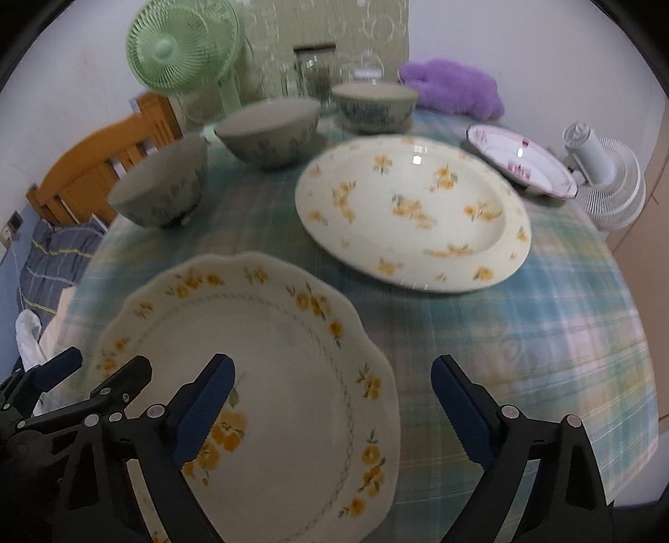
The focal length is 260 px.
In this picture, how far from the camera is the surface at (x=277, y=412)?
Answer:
approx. 0.138 m
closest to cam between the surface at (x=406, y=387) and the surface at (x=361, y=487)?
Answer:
the surface at (x=361, y=487)
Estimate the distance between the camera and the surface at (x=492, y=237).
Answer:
approx. 0.173 m
